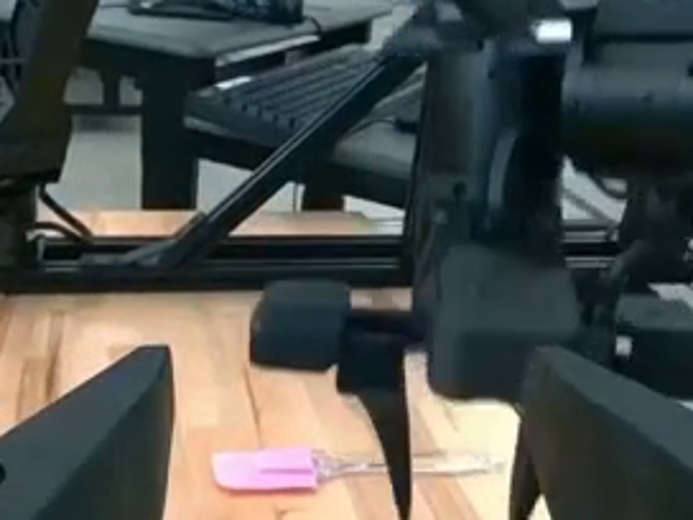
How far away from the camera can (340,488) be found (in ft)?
1.592

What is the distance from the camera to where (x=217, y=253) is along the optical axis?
28.34 inches

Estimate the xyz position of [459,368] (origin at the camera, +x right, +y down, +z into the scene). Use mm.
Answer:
(37, 36, 280)

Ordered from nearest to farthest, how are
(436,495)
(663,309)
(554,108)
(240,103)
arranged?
(554,108)
(663,309)
(436,495)
(240,103)

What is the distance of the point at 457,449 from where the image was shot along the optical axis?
53.4 cm

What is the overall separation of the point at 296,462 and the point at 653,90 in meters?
0.308

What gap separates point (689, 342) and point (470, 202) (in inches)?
3.88

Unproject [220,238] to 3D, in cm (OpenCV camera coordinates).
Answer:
(-10.7, -1.8, 68.5)

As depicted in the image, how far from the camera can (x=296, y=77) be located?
1004 mm

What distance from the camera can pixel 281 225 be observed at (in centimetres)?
80.8

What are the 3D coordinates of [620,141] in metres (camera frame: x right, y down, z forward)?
(0.092, -0.040, 0.286)

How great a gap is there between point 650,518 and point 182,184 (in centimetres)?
96.2

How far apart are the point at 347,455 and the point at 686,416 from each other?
0.441 m

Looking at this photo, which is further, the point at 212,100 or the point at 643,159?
the point at 212,100

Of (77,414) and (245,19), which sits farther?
(245,19)

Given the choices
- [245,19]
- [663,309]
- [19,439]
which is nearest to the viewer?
[19,439]

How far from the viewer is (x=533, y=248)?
0.307m

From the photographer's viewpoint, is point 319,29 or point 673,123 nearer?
point 673,123

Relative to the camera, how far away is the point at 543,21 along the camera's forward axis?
11.51 inches

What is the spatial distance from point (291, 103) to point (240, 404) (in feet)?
1.480

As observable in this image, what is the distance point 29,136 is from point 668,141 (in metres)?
0.459

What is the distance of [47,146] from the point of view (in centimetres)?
60.1

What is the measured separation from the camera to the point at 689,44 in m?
0.276
